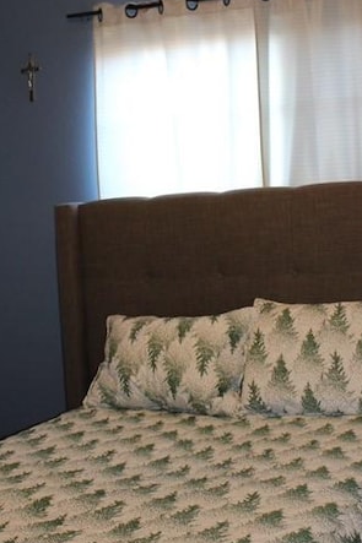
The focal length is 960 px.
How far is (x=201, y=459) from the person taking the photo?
2.63 meters

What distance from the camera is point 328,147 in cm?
364

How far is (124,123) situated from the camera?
397 centimetres

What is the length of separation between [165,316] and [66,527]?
1.60 m

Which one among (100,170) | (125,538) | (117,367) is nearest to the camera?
(125,538)

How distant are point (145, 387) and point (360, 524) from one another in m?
1.29

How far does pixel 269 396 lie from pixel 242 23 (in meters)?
1.54

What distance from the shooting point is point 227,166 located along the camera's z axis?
3791 millimetres

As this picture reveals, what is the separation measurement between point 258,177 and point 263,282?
0.47m

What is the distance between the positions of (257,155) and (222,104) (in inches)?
9.7

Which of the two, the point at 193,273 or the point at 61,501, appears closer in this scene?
the point at 61,501

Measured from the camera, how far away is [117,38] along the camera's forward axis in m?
3.98

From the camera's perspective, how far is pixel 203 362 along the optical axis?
10.5 ft

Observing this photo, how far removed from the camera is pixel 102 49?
4.01m

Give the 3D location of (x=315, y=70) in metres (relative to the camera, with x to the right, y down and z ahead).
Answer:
(0.52, -0.77, 3.64)

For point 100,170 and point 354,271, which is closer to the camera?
point 354,271

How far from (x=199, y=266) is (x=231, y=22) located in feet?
3.24

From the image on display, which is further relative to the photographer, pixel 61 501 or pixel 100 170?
pixel 100 170

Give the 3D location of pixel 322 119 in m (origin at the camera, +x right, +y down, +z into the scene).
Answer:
(0.54, -0.58, 3.64)

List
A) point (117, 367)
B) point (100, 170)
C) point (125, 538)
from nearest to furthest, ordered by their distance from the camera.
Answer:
point (125, 538) < point (117, 367) < point (100, 170)

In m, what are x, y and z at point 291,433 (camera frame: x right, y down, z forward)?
(0.32, 0.47, 2.82)

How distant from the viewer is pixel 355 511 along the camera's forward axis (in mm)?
2121

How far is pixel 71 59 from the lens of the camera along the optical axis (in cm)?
414
